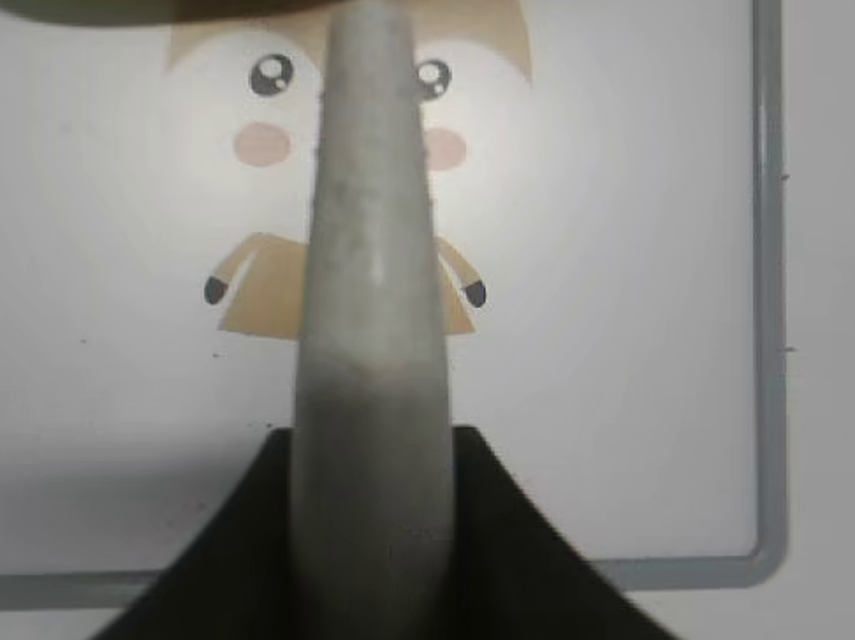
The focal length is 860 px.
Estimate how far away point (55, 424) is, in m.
0.203
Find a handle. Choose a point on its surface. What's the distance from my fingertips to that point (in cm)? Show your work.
Where the fingertips would meet: pixel (377, 507), depth ≈ 12.1 cm
Handle: pixel (373, 289), depth ≈ 8.9 cm
Forward = object depth − fingertip depth = 8.9 − 12.1 = -3.2 cm
Right of the fingertips ≈ 0.0 cm
Down from the fingertips ≈ -2.9 cm
Straight-line distance = √(forward² + right² + down²) = √((-3.2)² + 0.0² + (-2.9)²) = 4.3 cm
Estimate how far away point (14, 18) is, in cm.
20.5
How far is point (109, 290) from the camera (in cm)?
20.5
